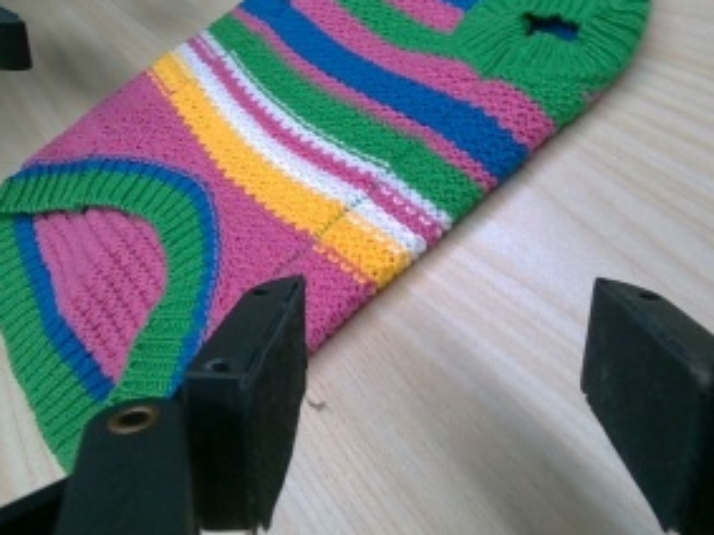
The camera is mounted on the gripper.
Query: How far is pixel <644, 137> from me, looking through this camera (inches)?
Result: About 6.6 in.
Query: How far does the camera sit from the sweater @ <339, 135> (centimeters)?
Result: About 19.3 cm.
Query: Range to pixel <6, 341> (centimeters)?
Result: About 19.9 cm.
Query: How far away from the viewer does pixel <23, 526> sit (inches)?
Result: About 2.5 in.
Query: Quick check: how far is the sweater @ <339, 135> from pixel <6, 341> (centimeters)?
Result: About 13.8 cm.
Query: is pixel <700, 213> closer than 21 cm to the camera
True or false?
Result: True.
